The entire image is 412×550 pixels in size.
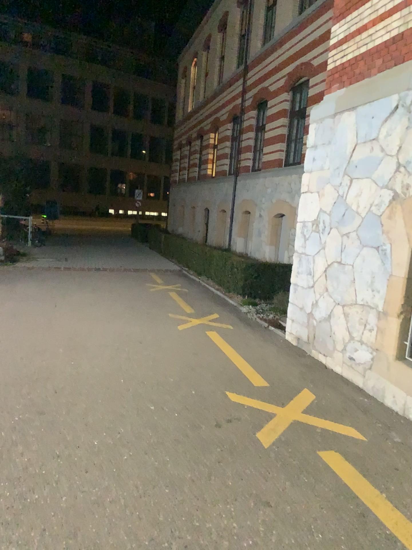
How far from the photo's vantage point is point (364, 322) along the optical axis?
4.39 m

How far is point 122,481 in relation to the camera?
8.74 feet

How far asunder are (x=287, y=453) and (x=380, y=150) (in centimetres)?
280

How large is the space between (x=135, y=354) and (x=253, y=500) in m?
2.67

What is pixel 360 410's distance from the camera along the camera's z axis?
12.5 feet

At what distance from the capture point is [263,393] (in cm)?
414

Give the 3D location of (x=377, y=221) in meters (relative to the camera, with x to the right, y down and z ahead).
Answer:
(1.58, -0.44, 4.19)

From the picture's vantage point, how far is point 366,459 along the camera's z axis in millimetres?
3021

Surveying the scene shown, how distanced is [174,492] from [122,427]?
85cm

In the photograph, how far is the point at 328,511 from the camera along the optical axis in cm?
247

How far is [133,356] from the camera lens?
4.90 meters

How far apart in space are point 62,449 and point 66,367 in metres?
1.53

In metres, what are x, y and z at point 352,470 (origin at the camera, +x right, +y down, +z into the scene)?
(0.93, 1.27, 2.88)

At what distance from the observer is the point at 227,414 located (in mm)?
3602

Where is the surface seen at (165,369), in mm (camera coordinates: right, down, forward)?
(-400, 1006, 4574)

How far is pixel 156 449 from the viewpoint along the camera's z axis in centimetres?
303

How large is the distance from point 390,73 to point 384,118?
0.47 metres

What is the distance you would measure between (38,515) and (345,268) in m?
3.57
